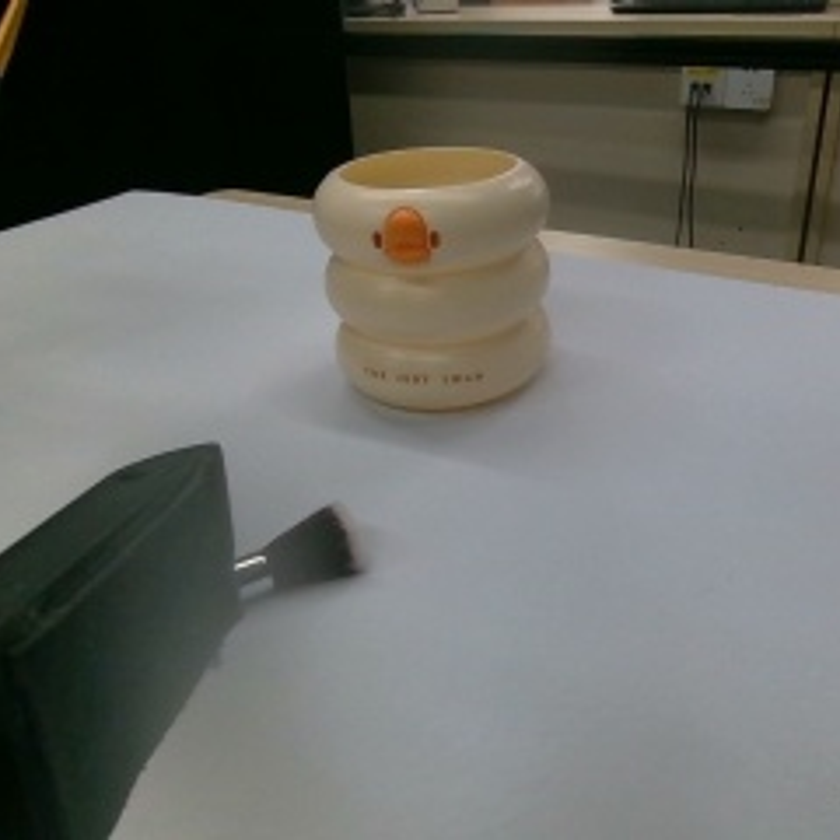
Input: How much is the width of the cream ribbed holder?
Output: 96mm, roughly.
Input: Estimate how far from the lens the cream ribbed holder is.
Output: Looks like 295mm.
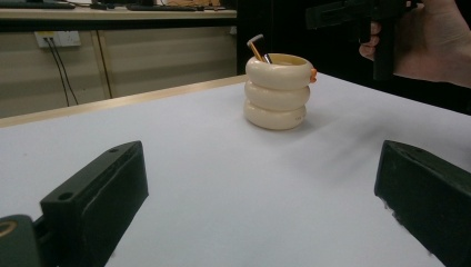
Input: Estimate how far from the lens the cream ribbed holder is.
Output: Looks like 334mm.
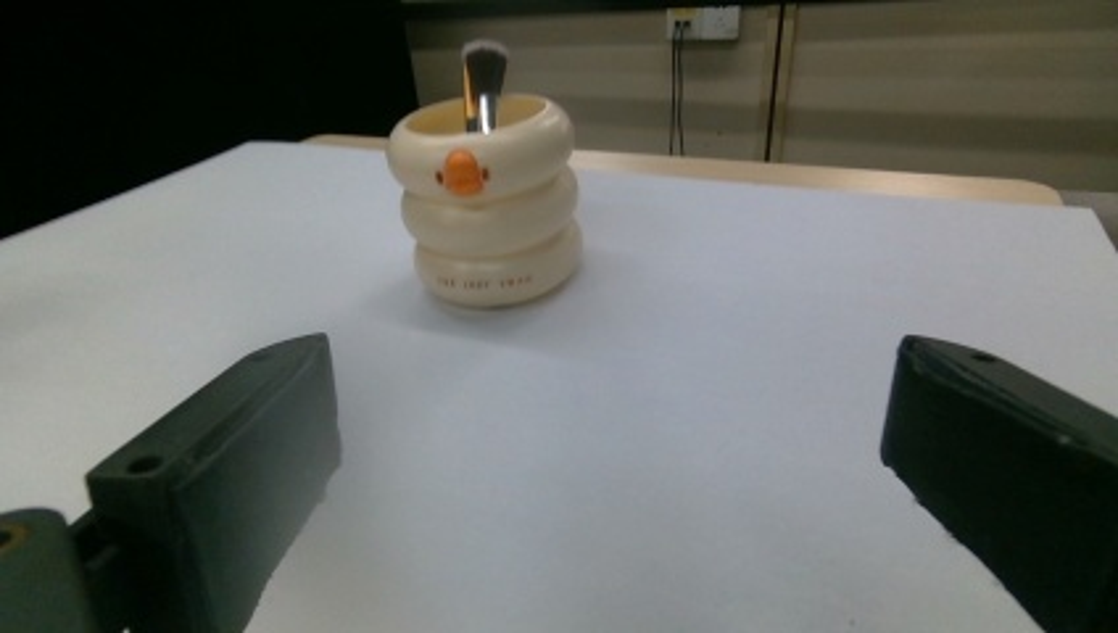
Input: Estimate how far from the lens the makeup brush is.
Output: Looks like 325mm.
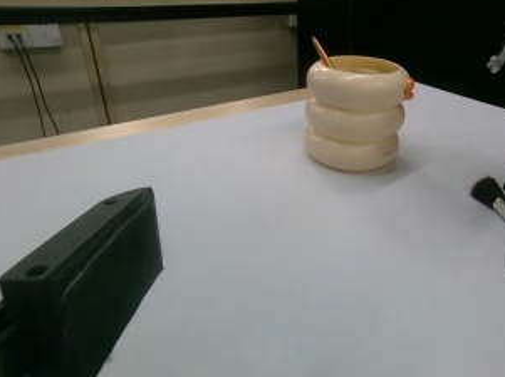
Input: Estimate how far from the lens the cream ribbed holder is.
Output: Looks like 334mm.
